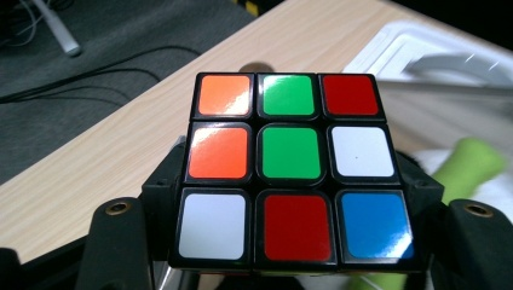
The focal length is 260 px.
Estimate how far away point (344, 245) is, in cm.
6.6
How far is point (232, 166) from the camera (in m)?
0.076
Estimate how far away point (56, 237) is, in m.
0.249
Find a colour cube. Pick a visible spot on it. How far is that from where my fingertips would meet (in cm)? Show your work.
Where the fingertips would meet: at (278, 162), depth ~ 11.4 cm
Colour cube: at (293, 208), depth ~ 7.0 cm
Ahead = object depth - fingertip depth = 7.0 - 11.4 = -4.4 cm
Right of the fingertips ~ 0.0 cm
Down from the fingertips ~ 0.9 cm
Distance = sqrt(ahead**2 + right**2 + down**2) = sqrt((-4.4)**2 + 0.0**2 + 0.9**2) = 4.5 cm
